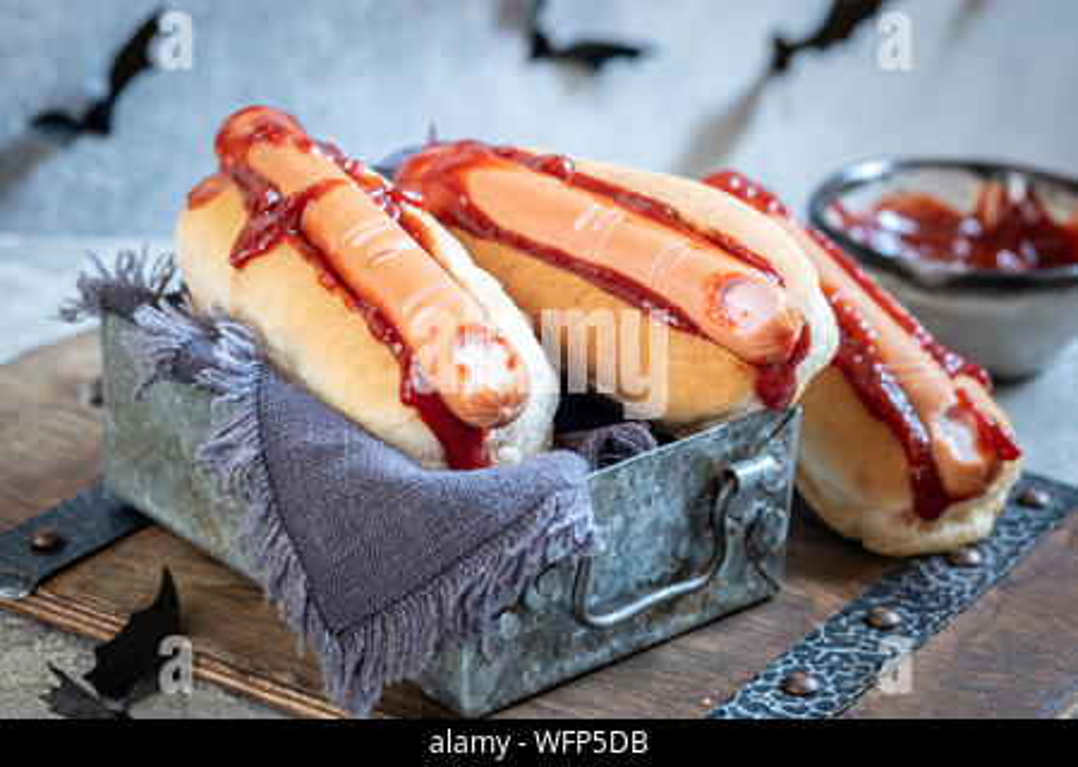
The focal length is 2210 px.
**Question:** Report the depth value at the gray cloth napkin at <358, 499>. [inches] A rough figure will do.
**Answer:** 22

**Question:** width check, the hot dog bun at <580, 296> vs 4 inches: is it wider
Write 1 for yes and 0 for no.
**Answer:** 0

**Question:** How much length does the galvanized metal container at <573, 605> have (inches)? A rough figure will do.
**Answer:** 7

